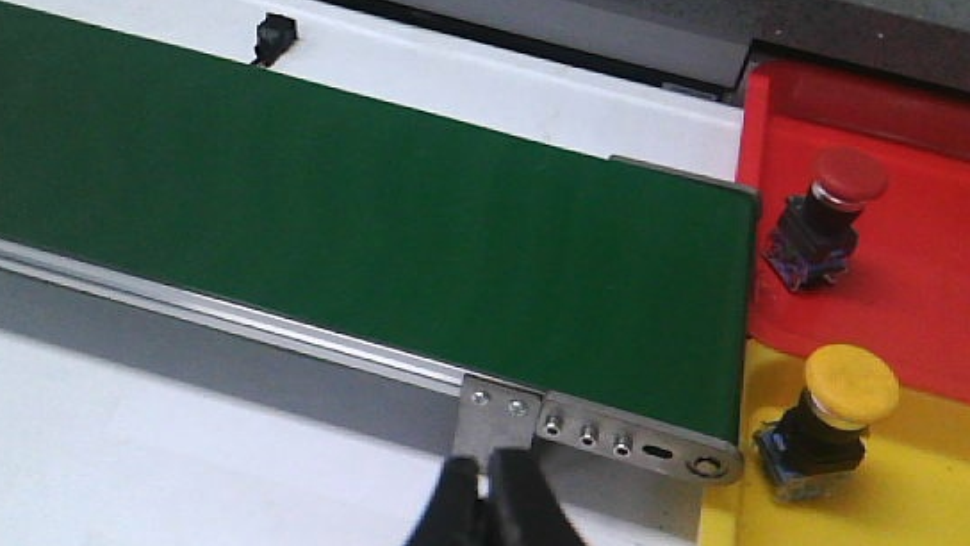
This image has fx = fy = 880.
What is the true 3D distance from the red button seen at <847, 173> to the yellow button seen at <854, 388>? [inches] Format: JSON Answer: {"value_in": 5.3}
